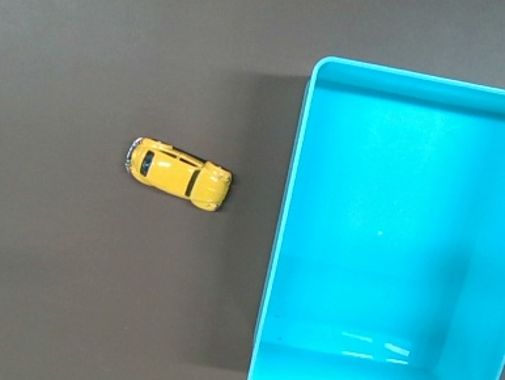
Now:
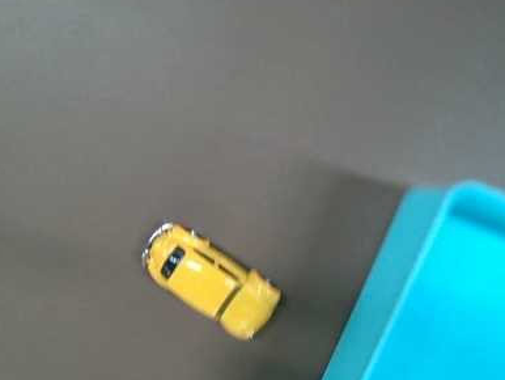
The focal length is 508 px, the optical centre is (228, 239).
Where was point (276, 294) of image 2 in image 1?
[228, 175]
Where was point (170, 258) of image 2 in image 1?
[145, 160]
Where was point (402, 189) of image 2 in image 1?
[304, 79]
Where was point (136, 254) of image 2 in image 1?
[121, 164]
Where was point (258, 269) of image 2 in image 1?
[212, 160]
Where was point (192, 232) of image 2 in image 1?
[159, 141]
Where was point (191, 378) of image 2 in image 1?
[181, 250]
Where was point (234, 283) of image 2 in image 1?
[194, 168]
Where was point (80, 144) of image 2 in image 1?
[65, 92]
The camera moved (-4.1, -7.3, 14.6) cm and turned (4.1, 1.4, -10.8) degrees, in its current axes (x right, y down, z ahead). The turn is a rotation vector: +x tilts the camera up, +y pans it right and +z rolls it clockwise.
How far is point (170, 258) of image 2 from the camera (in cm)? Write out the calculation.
In image 1: (145, 160)
Lens distortion: small
Corrected for the turn = (145, 160) rotated by (-4.1, -1.4, 10.8) degrees = (146, 181)
Shift in y = 181 − 258 = -77 px
Pixels from centre = 181 − 239 = -58 px
Depth = (focal length × move down − pixels from centre × move ahead) ÷ shift = (508 × (-7.3) − (-58) × 14.6) ÷ (-77) = (-3708.4 − (-846.8)) ÷ (-77) = -2861.6 ÷ (-77) = 37.2 cm
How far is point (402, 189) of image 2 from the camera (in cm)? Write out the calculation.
In image 1: (304, 79)
Lens distortion: small
Corrected for the turn = (304, 79) rotated by (-4.1, -1.4, 10.8) degrees = (315, 134)
Shift in x = 315 − 402 = -87 px
Pixels from centre = 315 − 228 = 87 px
Depth = (focal length × move right − pixels from centre × move ahead) ÷ shift = (508 × (-4.1) − 87 × 14.6) ÷ (-87) = (-2082.8 − 1270.2) ÷ (-87) = -3353 ÷ (-87) = 38.5 cm
